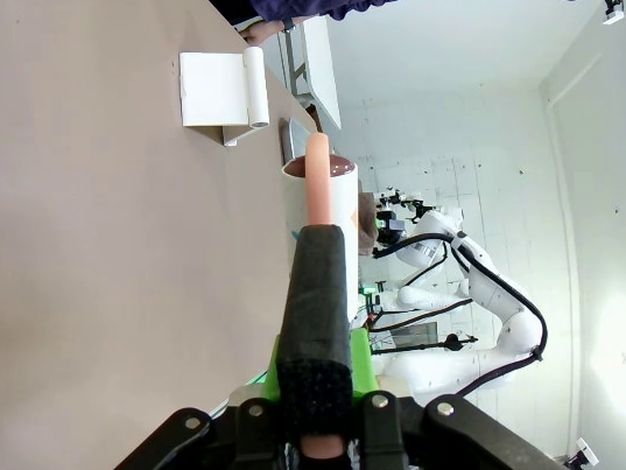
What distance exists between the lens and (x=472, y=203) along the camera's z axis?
152.92 inches

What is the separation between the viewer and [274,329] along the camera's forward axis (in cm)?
73.7

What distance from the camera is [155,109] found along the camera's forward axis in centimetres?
43.8

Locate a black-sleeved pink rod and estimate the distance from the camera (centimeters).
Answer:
(316,288), 11.7 centimeters

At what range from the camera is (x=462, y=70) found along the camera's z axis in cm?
344.7

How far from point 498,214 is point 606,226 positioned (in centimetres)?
129.2

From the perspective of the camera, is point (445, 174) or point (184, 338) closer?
point (184, 338)

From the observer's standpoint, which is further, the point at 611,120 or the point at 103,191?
the point at 611,120

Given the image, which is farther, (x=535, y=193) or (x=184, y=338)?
(x=535, y=193)

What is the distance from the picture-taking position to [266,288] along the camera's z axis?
720mm

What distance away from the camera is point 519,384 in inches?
141.83

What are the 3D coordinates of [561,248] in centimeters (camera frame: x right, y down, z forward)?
(233.8, 11.4, 350.0)

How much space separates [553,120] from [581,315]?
70.40 inches

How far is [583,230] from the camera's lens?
3.016 meters

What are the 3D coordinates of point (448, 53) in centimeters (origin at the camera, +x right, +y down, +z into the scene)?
(112.8, -154.2, 320.8)

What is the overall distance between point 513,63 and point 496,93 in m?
0.603

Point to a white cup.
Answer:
(346, 202)

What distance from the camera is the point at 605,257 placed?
2.594m

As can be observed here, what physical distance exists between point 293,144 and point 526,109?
11.829 ft
